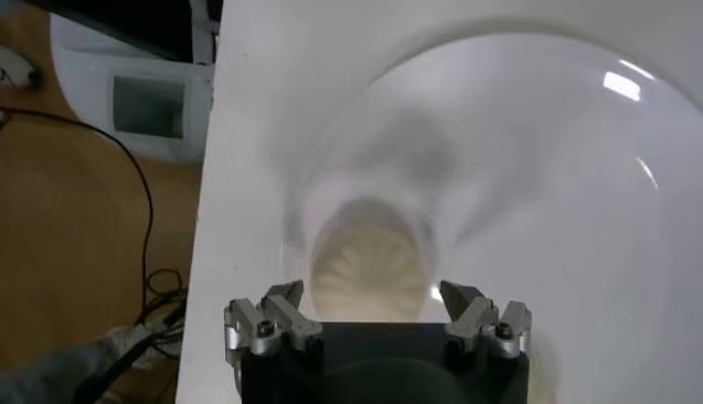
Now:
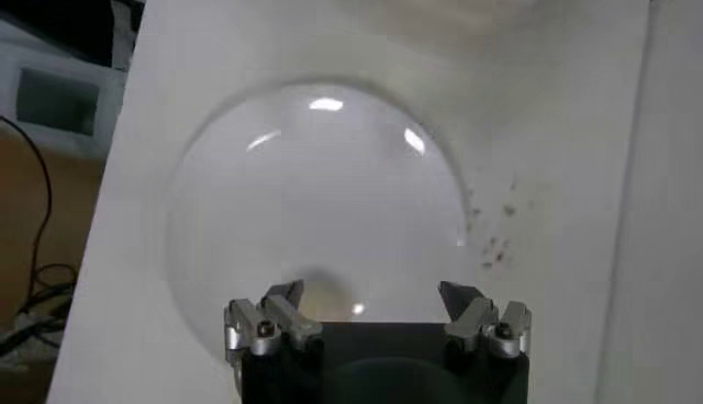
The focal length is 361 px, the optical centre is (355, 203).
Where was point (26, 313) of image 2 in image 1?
[143, 323]
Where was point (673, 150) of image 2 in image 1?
out of view
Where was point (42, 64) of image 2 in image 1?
[130, 69]
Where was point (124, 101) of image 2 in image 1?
[217, 95]
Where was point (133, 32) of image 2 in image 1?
[212, 20]
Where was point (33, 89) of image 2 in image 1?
[125, 97]
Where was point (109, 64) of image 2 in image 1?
[190, 59]
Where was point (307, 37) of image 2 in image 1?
out of view
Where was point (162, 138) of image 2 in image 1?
[269, 141]
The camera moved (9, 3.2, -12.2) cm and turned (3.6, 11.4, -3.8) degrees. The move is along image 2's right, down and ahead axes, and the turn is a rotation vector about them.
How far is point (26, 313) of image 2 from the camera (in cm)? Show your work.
In image 1: (143, 323)
Lens distortion: small
With the camera's turn undone = (143, 323) rotated by (-3.6, -11.4, 3.8) degrees = (14, 351)
Shift in y = 351 - 313 = 38 px
Pixels from centre = 351 - 203 = 148 px
Depth = (focal length * move down - pixels from centre * move ahead) / shift = (361 * 3.2 - 148 * (-12.2)) / 38 = (1155.2 - (-1805.6)) / 38 = 2960.8 / 38 = 77.9 cm
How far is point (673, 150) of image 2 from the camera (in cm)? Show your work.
In image 1: out of view, so can't triangulate
Estimated depth ~ 40.1 cm
